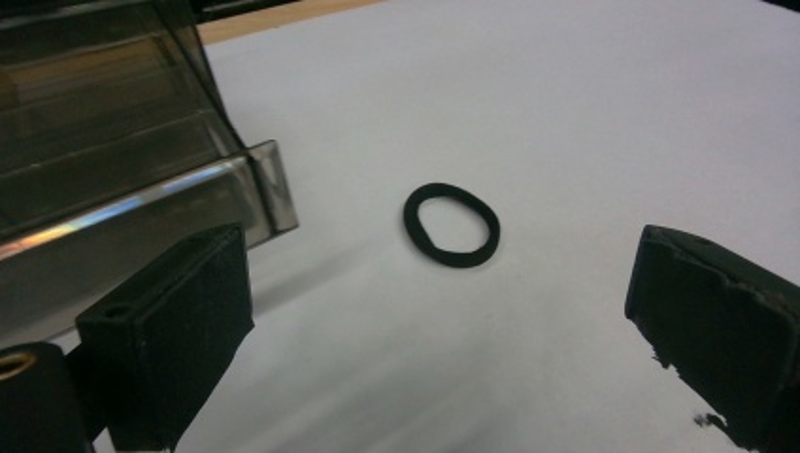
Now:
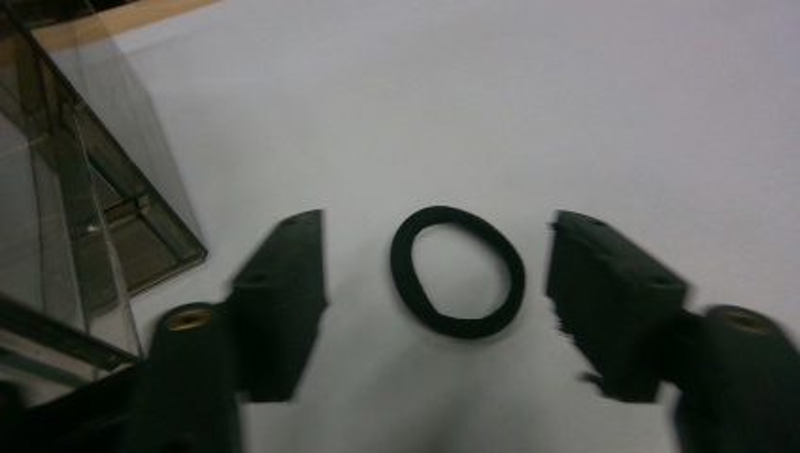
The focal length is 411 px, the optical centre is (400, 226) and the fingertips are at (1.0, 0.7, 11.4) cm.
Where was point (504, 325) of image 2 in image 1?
[487, 258]
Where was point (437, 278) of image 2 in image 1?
[437, 231]
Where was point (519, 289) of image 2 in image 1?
[496, 236]
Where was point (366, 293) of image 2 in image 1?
[385, 241]
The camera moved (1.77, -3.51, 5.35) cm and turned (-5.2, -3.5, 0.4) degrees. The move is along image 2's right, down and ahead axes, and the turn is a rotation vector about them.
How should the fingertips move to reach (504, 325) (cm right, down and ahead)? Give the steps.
Same point in image 1: (487, 258)
Lens distortion: small
Without the rotation = (487, 258) rotated by (5.2, 3.5, -0.4) degrees = (513, 220)
Shift in y = 220 − 325 = -105 px
Pixels from centre = 220 − 226 = -6 px
Depth = (focal length × move down − pixels from centre × move ahead) / shift = (411 × (-3.51) − (-6) × 5.35) / (-105) = (-1442.61 − (-32.1)) / (-105) = -1410.51 / (-105) = 13.4 cm
Right of the camera = (x − centre x) × depth / focal length = (504 − 400) × 13.4 / 411 = 3.4 cm
Down from the camera = (y − centre y) × depth / focal length = (325 − 226) × 13.4 / 411 = 3.2 cm
From the fingertips = (right, down, depth) − fingertips = (3.4, 3.2, 13.4) − (1.0, 0.7, 11.4) = (2.4, 2.5, 2.0) cm
Would the fingertips close on that exact spot? no
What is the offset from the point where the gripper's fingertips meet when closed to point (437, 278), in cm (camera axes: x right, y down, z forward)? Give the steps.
Same point in image 1: (437, 231)
Lens distortion: small
Without the rotation = (437, 231) rotated by (5.2, 3.5, -0.4) degrees = (463, 193)
Shift in y = 193 − 278 = -85 px
Pixels from centre = 193 − 226 = -33 px
Depth = (focal length × move down − pixels from centre × move ahead) / shift = (411 × (-3.51) − (-33) × 5.35) / (-85) = (-1442.61 − (-176.55)) / (-85) = -1266.06 / (-85) = 14.9 cm
Right of the camera = (x − centre x) × depth / focal length = (437 − 400) × 14.9 / 411 = 1.3 cm
Down from the camera = (y − centre y) × depth / focal length = (278 − 226) × 14.9 / 411 = 1.9 cm
From the fingertips = (right, down, depth) − fingertips = (1.3, 1.9, 14.9) − (1.0, 0.7, 11.4) = (0.3, 1.2, 3.5) cm
Would the fingertips close on that exact spot? no
